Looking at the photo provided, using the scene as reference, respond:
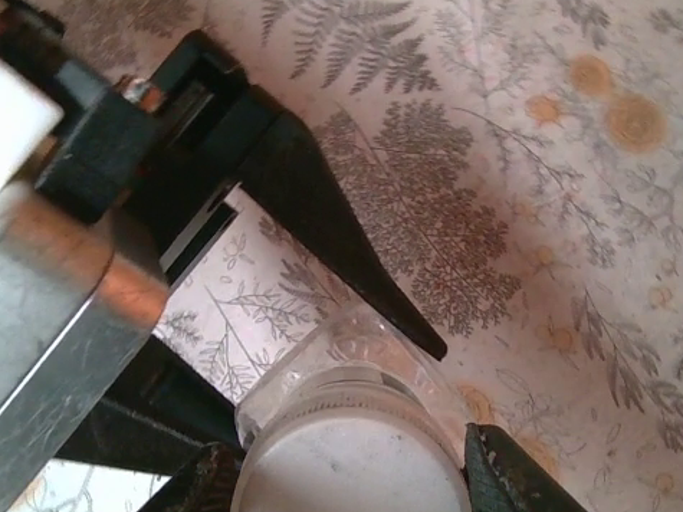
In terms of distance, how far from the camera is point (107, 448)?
13.0cm

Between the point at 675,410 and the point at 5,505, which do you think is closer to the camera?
the point at 5,505

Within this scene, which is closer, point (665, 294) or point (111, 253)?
point (111, 253)

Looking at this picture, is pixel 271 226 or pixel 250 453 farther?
pixel 271 226

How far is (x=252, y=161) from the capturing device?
5.08 inches

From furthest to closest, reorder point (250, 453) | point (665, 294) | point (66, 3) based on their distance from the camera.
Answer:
1. point (66, 3)
2. point (665, 294)
3. point (250, 453)

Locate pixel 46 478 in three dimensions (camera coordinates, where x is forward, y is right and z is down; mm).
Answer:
(280, -151, 114)

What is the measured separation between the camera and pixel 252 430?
0.166 m

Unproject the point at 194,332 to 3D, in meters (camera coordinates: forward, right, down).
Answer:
(0.302, -0.080, 0.042)

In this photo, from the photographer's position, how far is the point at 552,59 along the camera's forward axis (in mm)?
352

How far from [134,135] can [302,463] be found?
53mm

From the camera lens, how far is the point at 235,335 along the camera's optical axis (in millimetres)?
302

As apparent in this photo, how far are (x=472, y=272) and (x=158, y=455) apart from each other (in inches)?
8.60

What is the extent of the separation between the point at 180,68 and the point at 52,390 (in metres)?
0.082

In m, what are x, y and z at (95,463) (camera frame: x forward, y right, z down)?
(0.130, -0.059, 0.050)

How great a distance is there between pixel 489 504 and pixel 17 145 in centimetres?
8.0

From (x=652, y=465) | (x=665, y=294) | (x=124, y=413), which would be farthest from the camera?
(x=665, y=294)

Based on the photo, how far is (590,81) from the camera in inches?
13.72

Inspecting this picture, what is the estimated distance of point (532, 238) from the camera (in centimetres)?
32.1

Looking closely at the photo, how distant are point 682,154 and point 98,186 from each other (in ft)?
1.178

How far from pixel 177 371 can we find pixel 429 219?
0.187 m

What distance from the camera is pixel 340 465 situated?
8.5 cm

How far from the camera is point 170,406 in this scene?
17.3 cm
